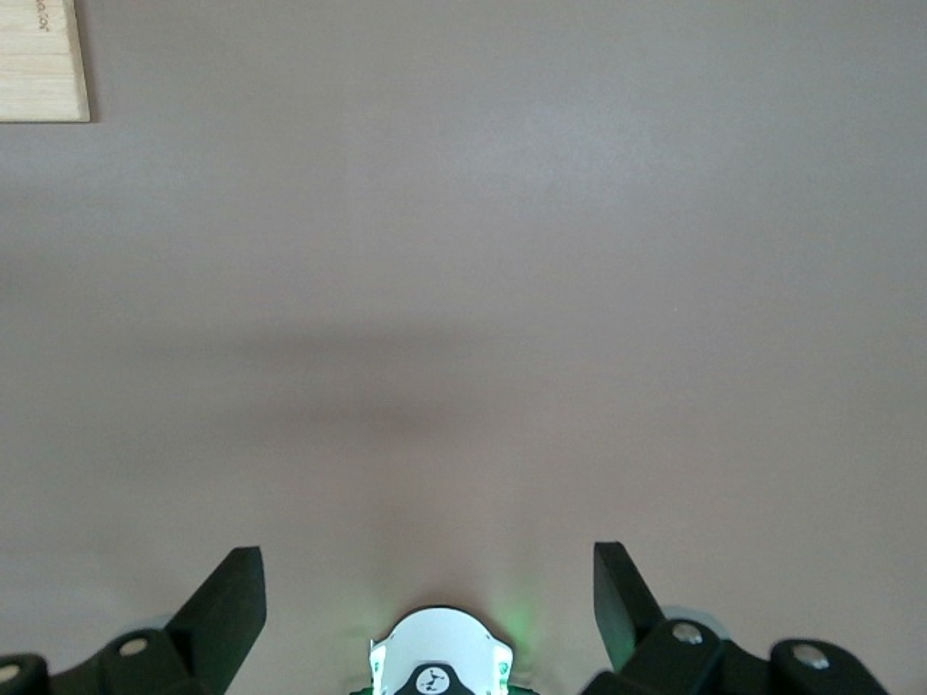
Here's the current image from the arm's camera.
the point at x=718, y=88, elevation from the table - 0 mm
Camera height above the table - 637 mm
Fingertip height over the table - 492 mm
